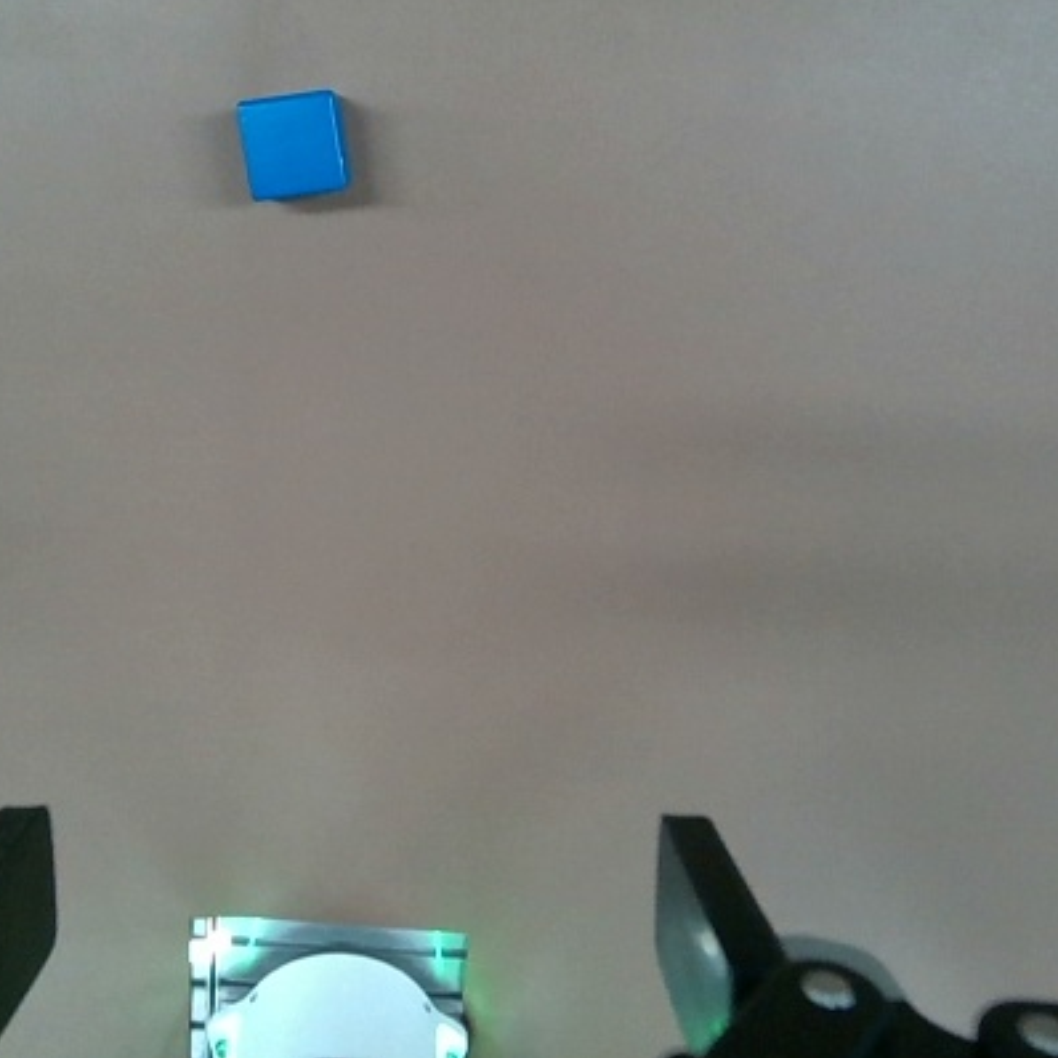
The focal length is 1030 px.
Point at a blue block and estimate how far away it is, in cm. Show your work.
Location: (288, 134)
Endpoints: (286, 97), (301, 197)
Size in the image = sqrt((301 - 286)^2 + (197 - 97)^2) = 101 px
Physical size: about 4.9 cm
Distance from the camera = focal length * physical size / size in the image = 1030 * 4.9 / 101 = 50.0 cm
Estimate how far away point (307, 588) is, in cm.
65.1
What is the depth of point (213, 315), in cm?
59.8
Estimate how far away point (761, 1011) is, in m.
0.10
